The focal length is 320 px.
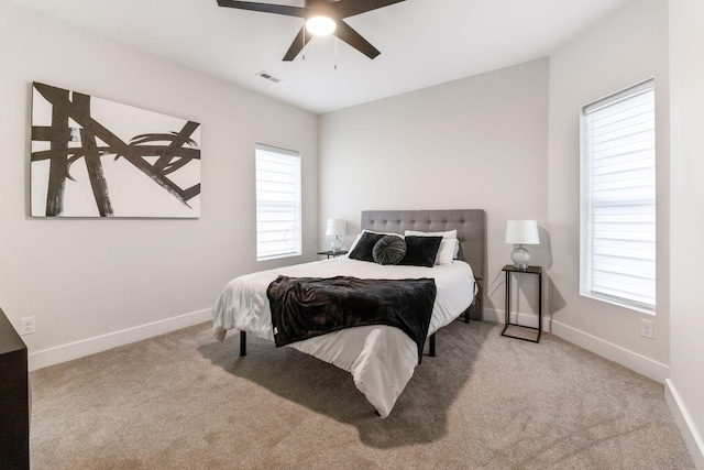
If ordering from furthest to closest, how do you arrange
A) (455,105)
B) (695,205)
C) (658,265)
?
(455,105) > (658,265) > (695,205)

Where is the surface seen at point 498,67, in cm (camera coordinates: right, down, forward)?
(163, -186, 354)

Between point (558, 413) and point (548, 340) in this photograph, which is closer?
point (558, 413)

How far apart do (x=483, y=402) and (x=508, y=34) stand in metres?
3.07

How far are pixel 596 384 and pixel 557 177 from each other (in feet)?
6.29

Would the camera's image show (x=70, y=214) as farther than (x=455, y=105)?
No

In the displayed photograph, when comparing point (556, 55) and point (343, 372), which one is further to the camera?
point (556, 55)

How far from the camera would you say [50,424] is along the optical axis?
1.83 m

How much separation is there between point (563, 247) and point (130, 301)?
424cm

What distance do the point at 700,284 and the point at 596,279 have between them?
4.81 ft

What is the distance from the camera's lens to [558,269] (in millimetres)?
3193

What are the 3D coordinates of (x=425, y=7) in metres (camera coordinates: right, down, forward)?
(0.57, -1.78, 2.49)

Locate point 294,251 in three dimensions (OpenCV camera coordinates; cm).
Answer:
(-88, 25, 484)

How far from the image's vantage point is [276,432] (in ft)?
5.80

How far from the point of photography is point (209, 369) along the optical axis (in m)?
2.50

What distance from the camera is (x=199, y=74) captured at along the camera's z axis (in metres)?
3.53

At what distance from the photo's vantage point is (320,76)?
373 cm

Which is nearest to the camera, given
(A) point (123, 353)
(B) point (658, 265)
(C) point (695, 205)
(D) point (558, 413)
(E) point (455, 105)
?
(C) point (695, 205)

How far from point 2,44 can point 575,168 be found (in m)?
4.80

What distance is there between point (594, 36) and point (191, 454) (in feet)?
13.9

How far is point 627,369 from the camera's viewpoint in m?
2.49

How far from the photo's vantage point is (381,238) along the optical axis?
3.72 metres

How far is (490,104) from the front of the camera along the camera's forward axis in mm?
3637
